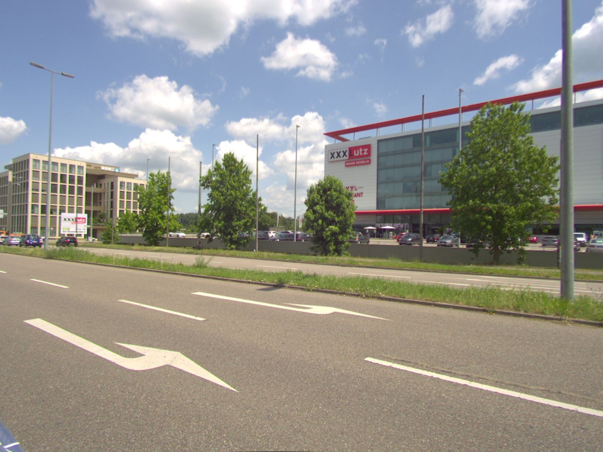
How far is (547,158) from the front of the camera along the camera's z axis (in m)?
22.9

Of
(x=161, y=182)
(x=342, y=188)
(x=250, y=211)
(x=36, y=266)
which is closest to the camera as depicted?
(x=36, y=266)

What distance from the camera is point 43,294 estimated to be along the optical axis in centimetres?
889

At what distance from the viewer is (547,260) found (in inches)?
1092

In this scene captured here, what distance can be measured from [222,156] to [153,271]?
2899 cm

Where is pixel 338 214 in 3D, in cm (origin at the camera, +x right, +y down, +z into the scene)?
(306, -96, 3140)

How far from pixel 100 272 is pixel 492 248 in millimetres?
27455

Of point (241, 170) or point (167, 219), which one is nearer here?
point (241, 170)

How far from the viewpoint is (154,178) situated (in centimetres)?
5106

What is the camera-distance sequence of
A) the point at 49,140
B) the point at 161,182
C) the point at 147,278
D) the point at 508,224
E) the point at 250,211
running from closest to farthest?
the point at 147,278, the point at 508,224, the point at 49,140, the point at 250,211, the point at 161,182

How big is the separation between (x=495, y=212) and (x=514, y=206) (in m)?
1.03

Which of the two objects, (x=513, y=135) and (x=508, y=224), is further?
(x=513, y=135)

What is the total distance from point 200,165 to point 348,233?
797 inches

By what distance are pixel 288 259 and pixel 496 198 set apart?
1381cm

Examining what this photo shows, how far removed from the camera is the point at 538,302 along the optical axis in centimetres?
673

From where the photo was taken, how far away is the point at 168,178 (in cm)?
4727

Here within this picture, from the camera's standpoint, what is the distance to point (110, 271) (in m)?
14.2

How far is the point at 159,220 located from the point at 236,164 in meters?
15.9

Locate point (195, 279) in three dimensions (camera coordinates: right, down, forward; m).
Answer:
(-3.30, 1.61, 11.50)

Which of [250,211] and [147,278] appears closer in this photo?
[147,278]

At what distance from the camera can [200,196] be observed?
138ft

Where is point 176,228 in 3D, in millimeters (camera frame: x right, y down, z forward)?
(-17127, 366, 50581)

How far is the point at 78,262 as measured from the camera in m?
17.9
